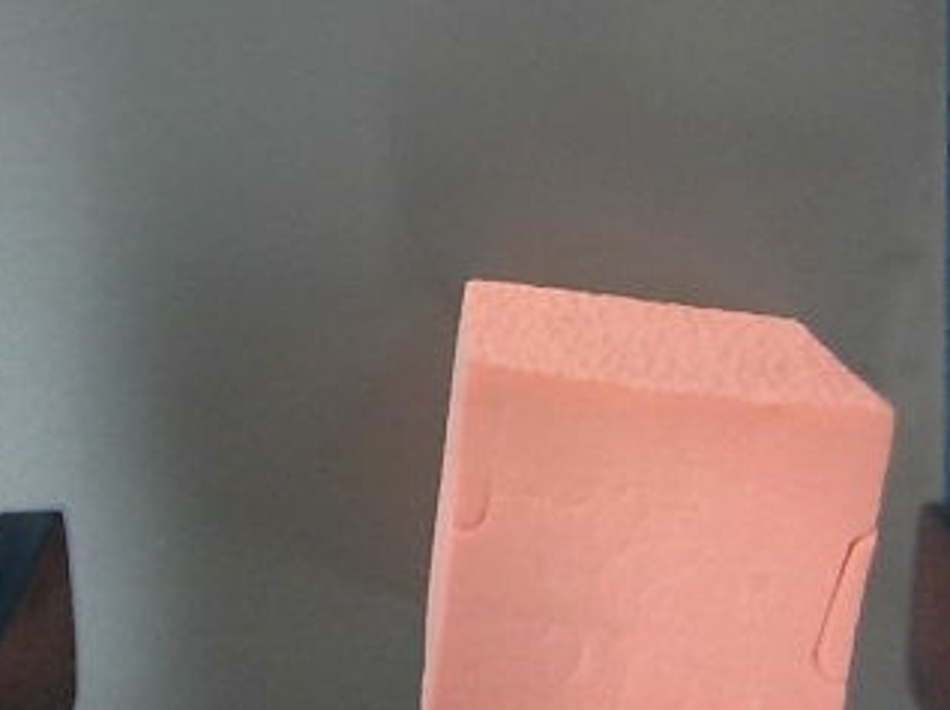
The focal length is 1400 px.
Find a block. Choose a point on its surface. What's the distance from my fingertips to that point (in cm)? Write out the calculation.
Where the fingertips would meet: pixel (488, 545), depth ≈ 15.9 cm
Block: pixel (657, 501), depth ≈ 19.6 cm
Ahead = object depth - fingertip depth = 19.6 - 15.9 = 3.7 cm
Right of the fingertips ≈ 2.6 cm
Down from the fingertips ≈ 0.3 cm
Total distance = sqrt(ahead^2 + right^2 + down^2) = sqrt(3.7^2 + 2.6^2 + 0.3^2) = 4.5 cm
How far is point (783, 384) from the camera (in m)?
0.20
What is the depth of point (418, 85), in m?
0.25
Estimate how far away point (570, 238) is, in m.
0.25
